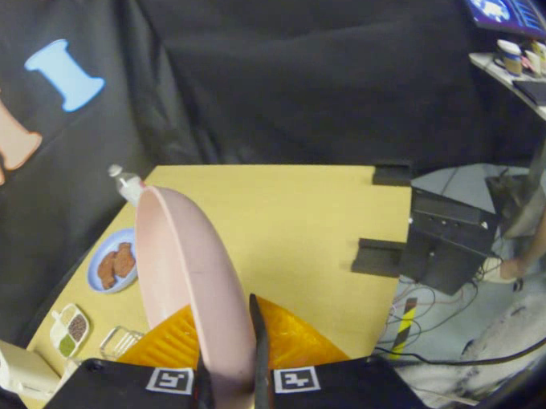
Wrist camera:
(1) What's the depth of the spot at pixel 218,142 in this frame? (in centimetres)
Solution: 129.2
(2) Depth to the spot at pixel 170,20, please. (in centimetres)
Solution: 78.9
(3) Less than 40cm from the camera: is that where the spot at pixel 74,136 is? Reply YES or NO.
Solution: NO
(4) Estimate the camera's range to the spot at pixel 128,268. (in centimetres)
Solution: 53.3
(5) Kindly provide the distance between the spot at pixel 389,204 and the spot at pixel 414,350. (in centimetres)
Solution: 80.3
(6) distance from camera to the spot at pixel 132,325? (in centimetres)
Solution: 43.0
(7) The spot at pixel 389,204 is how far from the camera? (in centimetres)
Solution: 41.9
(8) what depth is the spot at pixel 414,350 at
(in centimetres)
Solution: 74.2
